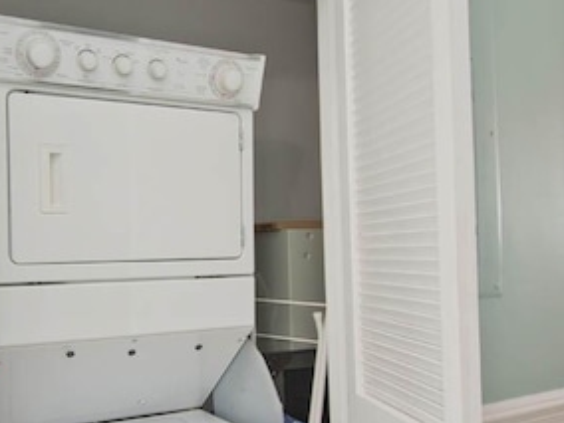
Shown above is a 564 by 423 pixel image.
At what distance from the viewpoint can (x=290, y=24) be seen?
93.4 inches

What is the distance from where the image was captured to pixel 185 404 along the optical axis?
173 centimetres

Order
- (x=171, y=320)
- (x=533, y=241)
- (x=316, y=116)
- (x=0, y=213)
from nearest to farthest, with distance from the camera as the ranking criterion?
(x=0, y=213) → (x=171, y=320) → (x=533, y=241) → (x=316, y=116)

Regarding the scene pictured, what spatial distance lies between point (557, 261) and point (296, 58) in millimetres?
1198

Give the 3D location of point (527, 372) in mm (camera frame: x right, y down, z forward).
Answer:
(775, 528, 1936)

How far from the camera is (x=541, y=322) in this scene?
201 cm

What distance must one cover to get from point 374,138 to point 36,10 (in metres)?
1.12

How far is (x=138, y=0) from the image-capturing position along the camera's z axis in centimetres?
199

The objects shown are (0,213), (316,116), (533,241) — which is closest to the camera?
(0,213)

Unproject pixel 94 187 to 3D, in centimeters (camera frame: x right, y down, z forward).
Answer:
(-47, -6, 138)

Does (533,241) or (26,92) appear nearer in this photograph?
(26,92)

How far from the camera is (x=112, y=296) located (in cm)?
139

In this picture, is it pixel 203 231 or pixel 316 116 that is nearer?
pixel 203 231

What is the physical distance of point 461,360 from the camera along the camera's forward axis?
3.60 feet

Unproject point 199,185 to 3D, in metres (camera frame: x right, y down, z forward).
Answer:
(-0.23, -0.07, 1.55)

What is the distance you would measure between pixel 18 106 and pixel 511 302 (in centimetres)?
157

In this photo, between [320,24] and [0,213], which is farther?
[320,24]

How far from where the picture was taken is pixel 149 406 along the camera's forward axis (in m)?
1.65

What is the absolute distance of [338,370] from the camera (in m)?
1.60

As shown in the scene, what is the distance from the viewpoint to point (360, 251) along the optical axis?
60.0 inches

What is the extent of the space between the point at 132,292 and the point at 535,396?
1.35 m

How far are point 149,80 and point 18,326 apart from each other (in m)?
0.70

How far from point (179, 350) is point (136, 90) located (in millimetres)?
712
